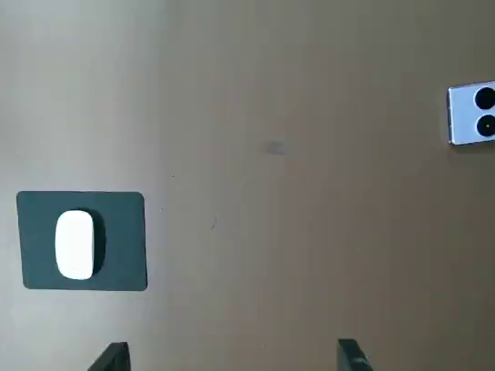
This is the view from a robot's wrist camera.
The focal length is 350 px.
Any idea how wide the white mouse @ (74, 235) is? 62mm.
